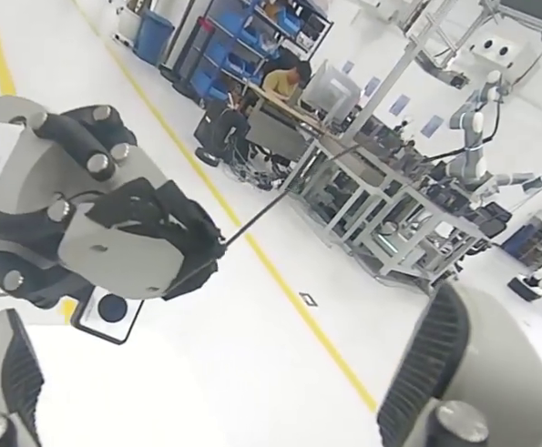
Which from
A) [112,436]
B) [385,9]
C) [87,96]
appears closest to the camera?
[112,436]

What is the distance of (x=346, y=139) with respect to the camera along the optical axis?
461.3cm

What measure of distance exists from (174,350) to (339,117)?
168.16 inches

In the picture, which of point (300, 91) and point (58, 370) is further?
point (300, 91)

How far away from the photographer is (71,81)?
10.956 ft

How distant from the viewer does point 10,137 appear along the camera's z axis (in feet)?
0.523

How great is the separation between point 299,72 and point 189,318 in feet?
11.982

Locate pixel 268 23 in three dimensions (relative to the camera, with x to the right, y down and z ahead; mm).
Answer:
(-95, -2239, 5095)

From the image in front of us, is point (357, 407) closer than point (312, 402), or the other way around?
point (312, 402)

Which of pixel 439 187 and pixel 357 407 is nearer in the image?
pixel 357 407

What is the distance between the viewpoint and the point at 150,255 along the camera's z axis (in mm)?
133

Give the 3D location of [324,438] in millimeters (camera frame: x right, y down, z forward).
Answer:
(235, 976, 1745)

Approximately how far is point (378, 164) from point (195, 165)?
176.9cm

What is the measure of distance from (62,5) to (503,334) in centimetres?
603.8

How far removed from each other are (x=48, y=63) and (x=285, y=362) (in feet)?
10.165

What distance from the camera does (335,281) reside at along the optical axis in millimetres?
3322

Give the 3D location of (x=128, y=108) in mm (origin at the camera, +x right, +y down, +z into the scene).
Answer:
(-1298, -996, 3664)

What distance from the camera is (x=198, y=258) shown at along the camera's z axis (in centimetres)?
13.8

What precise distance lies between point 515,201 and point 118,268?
513.9 centimetres

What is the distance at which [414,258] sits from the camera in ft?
13.756

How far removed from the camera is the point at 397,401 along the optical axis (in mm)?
92

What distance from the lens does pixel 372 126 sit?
488.1 centimetres

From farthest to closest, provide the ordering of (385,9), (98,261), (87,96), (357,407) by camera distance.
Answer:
(385,9), (87,96), (357,407), (98,261)
